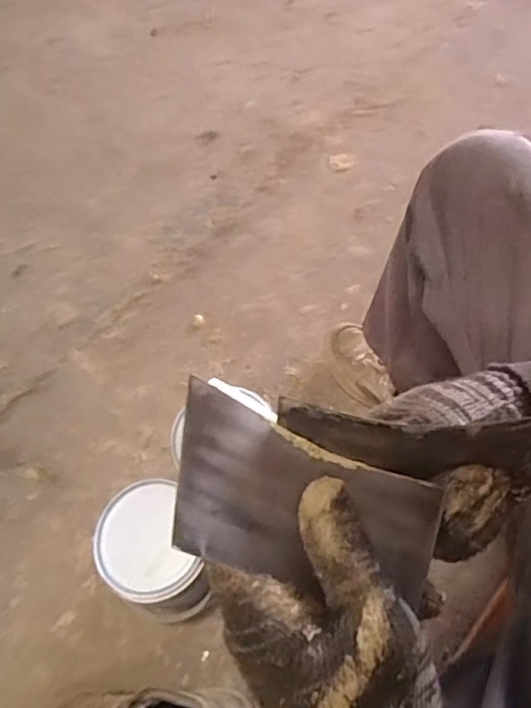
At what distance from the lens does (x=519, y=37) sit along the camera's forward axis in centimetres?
130.0

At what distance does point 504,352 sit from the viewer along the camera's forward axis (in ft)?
1.556

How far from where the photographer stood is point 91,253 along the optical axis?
3.566ft

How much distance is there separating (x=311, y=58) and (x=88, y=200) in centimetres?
62.2

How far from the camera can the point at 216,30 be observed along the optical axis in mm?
1380

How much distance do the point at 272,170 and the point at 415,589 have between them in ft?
3.416

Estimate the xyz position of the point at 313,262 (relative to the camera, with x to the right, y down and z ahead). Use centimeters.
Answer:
(9.0, -17.2, 105.0)

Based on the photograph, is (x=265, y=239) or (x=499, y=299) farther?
(x=265, y=239)

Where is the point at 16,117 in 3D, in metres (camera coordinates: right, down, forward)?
(-0.559, -0.532, 1.257)

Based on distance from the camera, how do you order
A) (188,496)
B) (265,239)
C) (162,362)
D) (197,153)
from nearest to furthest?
1. (188,496)
2. (162,362)
3. (265,239)
4. (197,153)

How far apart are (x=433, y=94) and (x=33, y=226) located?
2.924 feet

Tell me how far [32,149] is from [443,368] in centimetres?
101.9

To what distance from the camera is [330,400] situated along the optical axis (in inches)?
35.96

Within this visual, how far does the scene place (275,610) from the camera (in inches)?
8.41

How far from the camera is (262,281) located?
1024mm

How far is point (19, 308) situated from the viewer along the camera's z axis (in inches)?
40.05

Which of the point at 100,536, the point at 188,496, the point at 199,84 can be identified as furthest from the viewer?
the point at 199,84

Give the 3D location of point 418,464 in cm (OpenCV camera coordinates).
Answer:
(7.4, 5.3, 26.9)

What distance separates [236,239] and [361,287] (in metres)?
0.253

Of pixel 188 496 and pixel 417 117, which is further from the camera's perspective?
pixel 417 117

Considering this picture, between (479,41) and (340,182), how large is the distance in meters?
0.526

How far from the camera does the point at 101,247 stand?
43.10 inches

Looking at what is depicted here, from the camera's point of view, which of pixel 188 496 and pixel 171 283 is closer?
pixel 188 496
